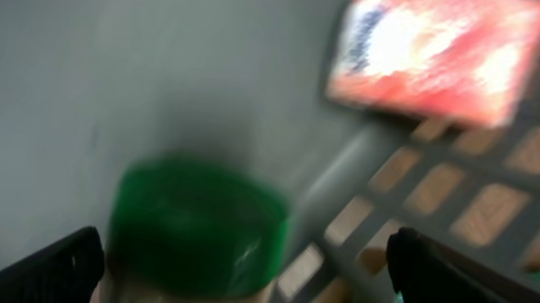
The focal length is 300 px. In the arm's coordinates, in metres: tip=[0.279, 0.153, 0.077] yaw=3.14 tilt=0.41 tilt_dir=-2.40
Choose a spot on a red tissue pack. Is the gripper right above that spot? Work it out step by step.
Red tissue pack: pixel (439, 46)
Where the gripper would land: (211, 184)
Error right in the picture ≈ 0.093 m
Error up in the picture ≈ 0.066 m
Picture right, in the arm's axes = (cos(yaw), sin(yaw)) = (cos(3.14), sin(3.14)) = (-1.000, 0.002)
Picture up, in the arm's axes = (-sin(yaw), cos(yaw)) = (-0.002, -1.000)
Move = error right × picture right + error up × picture up = 0.093 × (-1.000, 0.002) + 0.066 × (-0.002, -1.000) = (-0.093, -0.066) m
New position = tip + move = (0.279, 0.153) + (-0.093, -0.066) = (0.186, 0.087) m
Distance to move = √((-0.093)² + (-0.066)²) = 0.114 m
Lined up (within 0.02 m)? 0.114 ≥ 0.02, so no
